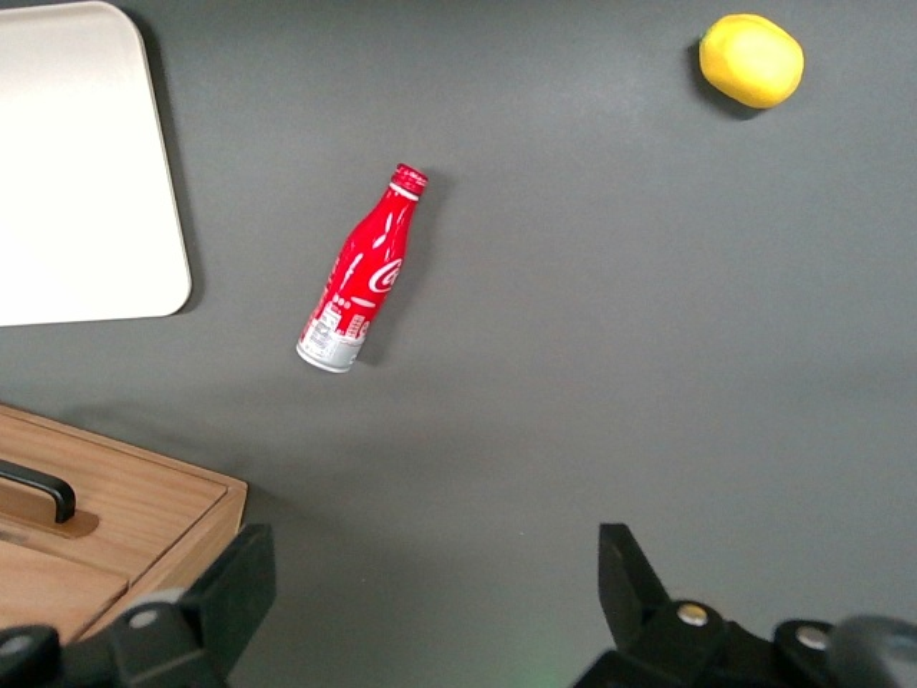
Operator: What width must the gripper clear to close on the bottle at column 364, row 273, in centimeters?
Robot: 5.0 centimeters
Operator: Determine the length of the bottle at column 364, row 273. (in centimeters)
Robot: 18.9 centimeters
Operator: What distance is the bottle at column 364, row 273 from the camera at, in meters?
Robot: 0.459 meters
